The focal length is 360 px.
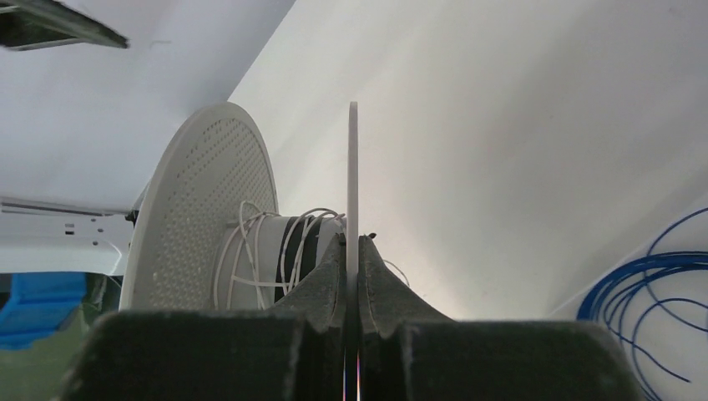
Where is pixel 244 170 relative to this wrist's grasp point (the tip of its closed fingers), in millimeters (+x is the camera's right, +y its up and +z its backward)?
(-55, 32, -30)

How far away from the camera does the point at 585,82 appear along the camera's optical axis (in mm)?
311

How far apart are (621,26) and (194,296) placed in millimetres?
378

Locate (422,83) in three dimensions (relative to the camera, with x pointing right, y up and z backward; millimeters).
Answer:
(75, 133, -411)

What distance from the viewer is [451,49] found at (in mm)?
397

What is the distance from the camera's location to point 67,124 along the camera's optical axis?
61.4cm

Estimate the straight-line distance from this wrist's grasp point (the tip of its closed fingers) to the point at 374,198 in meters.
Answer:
0.277

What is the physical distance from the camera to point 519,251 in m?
0.321

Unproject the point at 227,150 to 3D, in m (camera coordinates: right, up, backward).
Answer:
(-0.058, 0.022, -0.160)

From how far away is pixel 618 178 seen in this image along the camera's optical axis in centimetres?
28.5

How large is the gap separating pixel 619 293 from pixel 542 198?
0.093m

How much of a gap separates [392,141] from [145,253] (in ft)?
1.136

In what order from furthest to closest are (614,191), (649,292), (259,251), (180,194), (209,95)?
(209,95) → (614,191) → (649,292) → (259,251) → (180,194)

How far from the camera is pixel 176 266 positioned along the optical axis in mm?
121

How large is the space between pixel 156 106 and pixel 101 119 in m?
0.093

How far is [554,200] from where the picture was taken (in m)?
0.310

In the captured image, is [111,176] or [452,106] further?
[111,176]

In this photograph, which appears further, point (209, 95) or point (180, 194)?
point (209, 95)

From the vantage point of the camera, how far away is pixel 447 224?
1.201 ft

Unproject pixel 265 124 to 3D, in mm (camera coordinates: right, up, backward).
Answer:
(-145, 122, -573)

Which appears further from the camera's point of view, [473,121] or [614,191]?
[473,121]

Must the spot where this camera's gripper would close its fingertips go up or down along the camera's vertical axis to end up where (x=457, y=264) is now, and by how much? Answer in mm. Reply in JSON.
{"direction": "down", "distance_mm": 46}

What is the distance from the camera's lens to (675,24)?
28.0 centimetres

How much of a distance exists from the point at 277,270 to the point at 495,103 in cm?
29.2

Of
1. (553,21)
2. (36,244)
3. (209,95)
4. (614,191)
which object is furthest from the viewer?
(209,95)

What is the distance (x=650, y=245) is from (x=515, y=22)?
0.238 m

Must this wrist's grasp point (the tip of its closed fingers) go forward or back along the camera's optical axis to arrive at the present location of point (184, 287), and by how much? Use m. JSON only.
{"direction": "back", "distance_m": 0.023}
